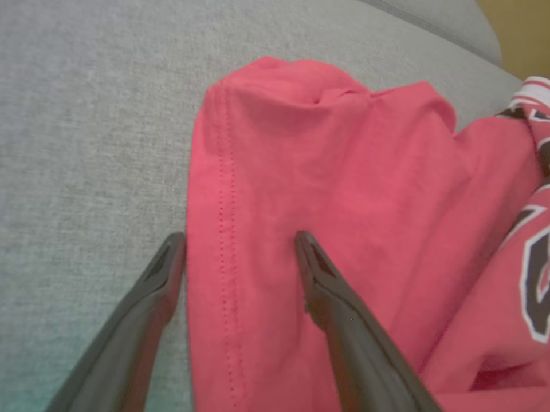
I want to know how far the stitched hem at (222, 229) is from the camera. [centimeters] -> It's roughly 10.1 centimeters from the lens.
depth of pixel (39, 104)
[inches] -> Close to 3.6 inches.
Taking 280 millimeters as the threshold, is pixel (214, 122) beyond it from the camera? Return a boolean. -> false
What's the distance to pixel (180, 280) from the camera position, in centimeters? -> Roughly 8.7 centimeters.
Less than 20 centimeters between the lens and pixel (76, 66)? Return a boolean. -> true
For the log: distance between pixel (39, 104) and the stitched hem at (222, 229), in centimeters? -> Somewhere around 8.2 centimeters.
